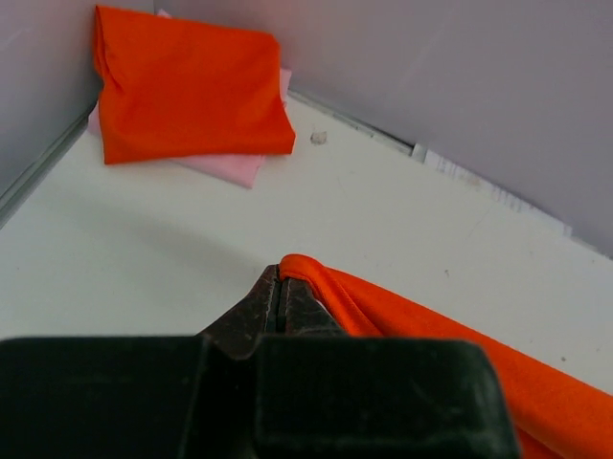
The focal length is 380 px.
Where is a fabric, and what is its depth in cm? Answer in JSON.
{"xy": [182, 96], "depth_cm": 45.7}
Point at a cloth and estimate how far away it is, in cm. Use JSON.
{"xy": [237, 167], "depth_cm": 47.7}
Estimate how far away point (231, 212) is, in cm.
46.7
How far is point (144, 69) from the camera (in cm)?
44.2
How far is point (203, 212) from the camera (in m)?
0.456
